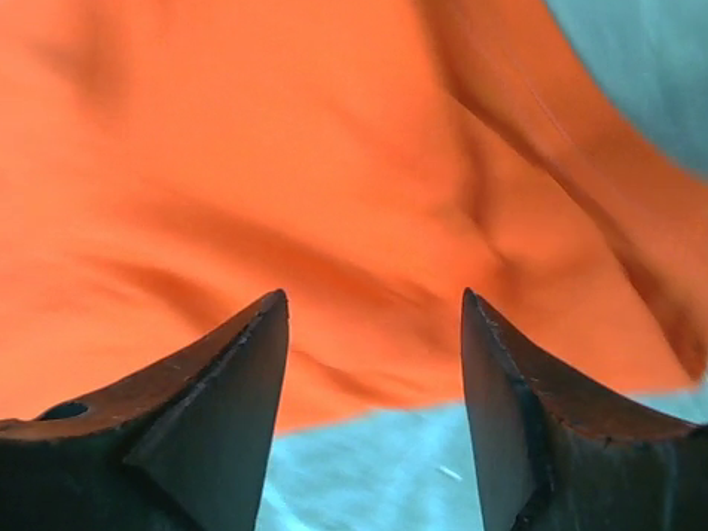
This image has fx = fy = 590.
Q: What's the z-distance of the spot at pixel (x=667, y=195) from the camera? Report lengths in centimetres. Number only.
A: 18.7
Q: What's the z-distance of the spot at pixel (x=101, y=73) from the camera? Report lengths in centimetres. Number only.
A: 22.5
Q: What's the z-distance of the spot at pixel (x=29, y=430) from the camera? Report lengths in centimetres. Number only.
A: 6.9
Q: What's the z-distance of the spot at pixel (x=43, y=264) from the camera? Report lengths in centimetres. Number only.
A: 27.2
Q: What's the z-distance of the spot at pixel (x=597, y=363) from the camera? Report lengths in centimetres. Number only.
A: 21.5
